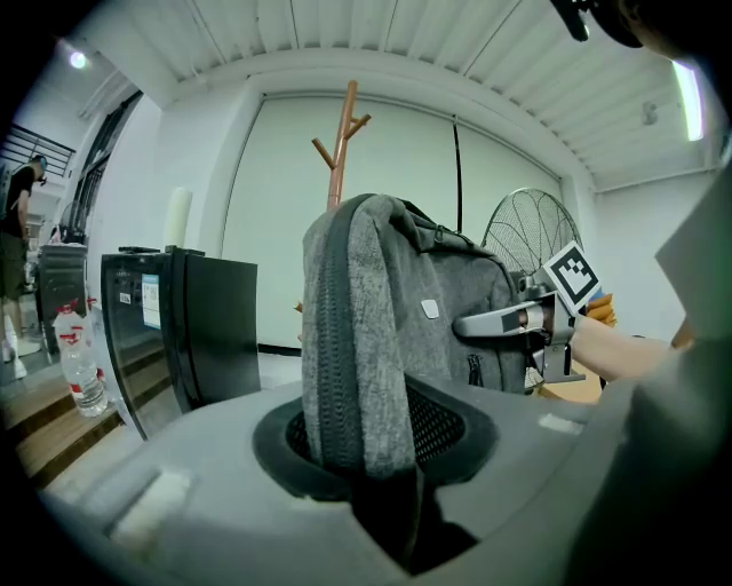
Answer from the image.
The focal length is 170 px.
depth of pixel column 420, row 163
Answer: 44.2 in.
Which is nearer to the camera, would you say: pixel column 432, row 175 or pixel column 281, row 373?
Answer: Pixel column 281, row 373.
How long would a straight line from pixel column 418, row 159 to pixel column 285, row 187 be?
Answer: 39.7 in.
